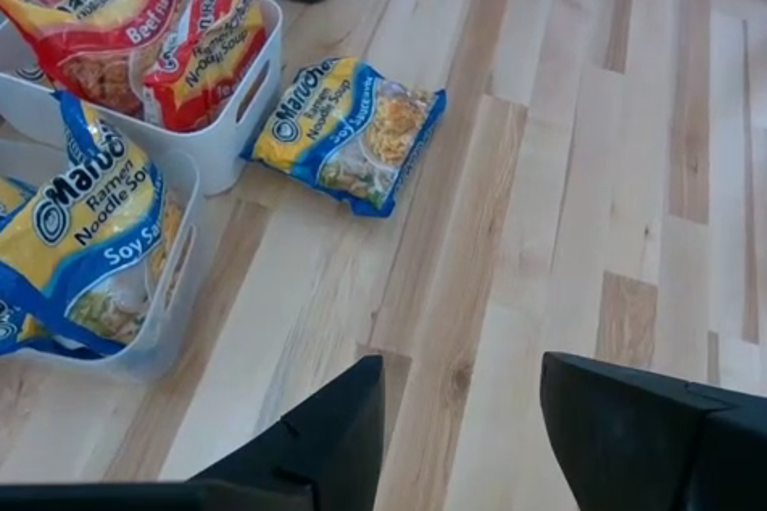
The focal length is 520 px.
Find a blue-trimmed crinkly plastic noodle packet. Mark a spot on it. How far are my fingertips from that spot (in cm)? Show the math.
Where the fingertips would meet: at (462, 380), depth ≈ 11.0 cm
Blue-trimmed crinkly plastic noodle packet: at (350, 124), depth ≈ 40.3 cm
Ahead = object depth - fingertip depth = 40.3 - 11.0 = 29.3 cm
Right of the fingertips ≈ -5.9 cm
Down from the fingertips ≈ -14.6 cm
Total distance = √(ahead² + right² + down²) = √(29.3² + (-5.9)² + (-14.6)²) = 33.3 cm
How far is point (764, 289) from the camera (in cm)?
43.8
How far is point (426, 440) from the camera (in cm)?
34.5
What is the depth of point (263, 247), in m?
0.387
